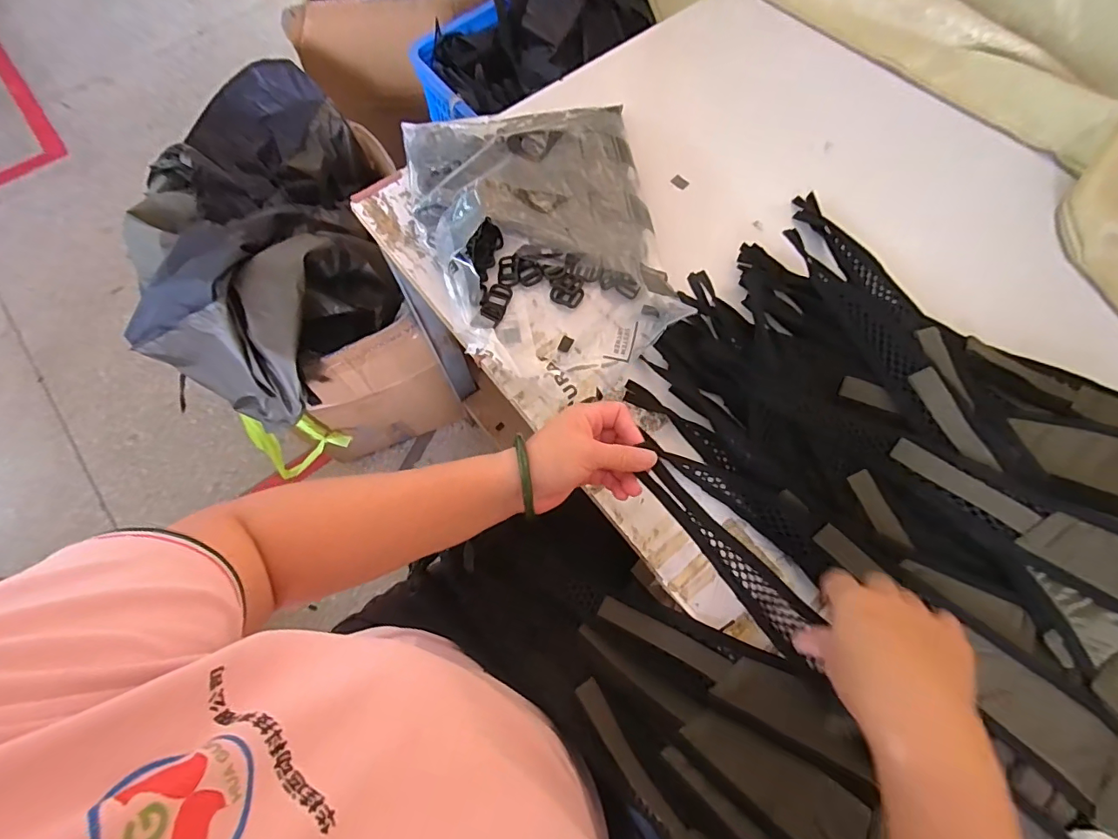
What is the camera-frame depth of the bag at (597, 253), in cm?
53.7
